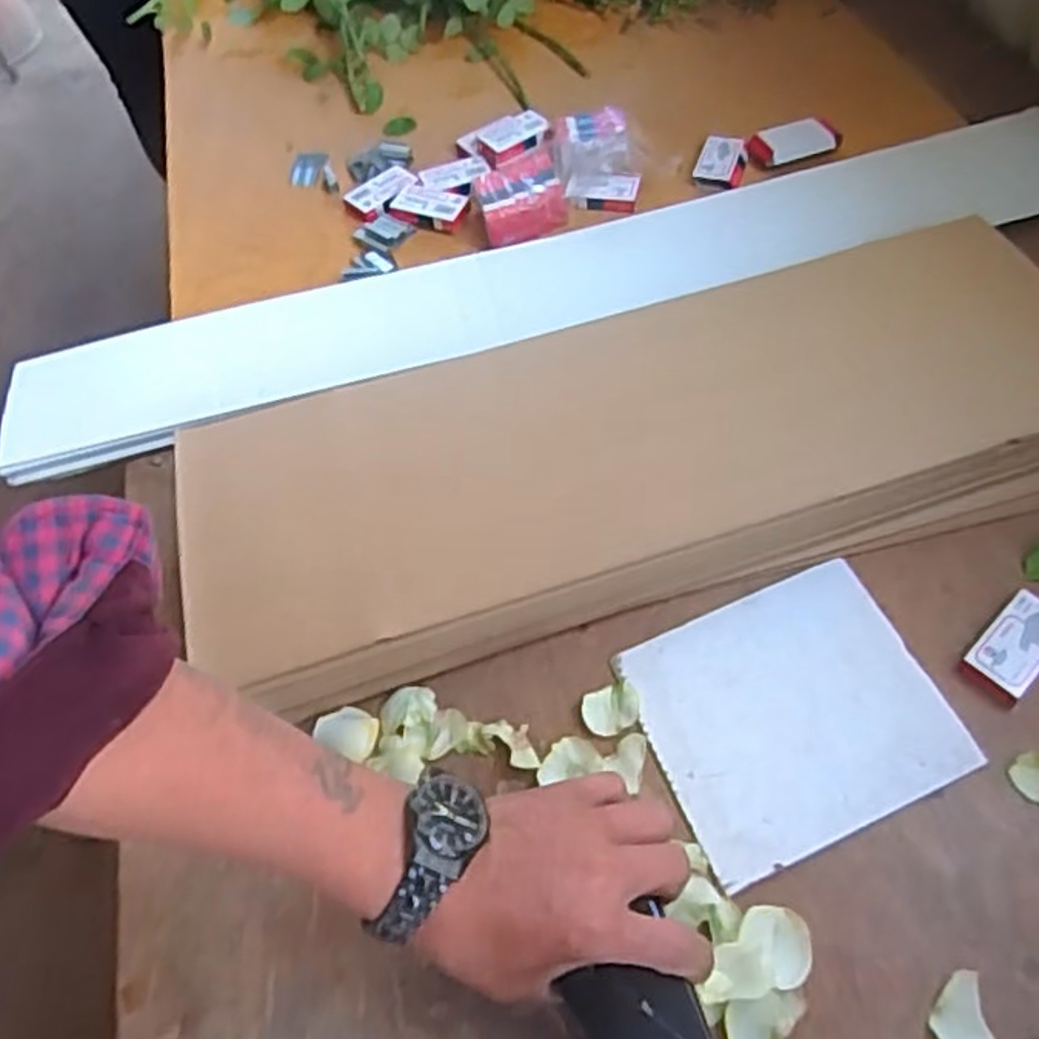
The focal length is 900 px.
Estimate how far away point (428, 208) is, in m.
0.86
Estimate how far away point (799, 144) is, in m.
0.87
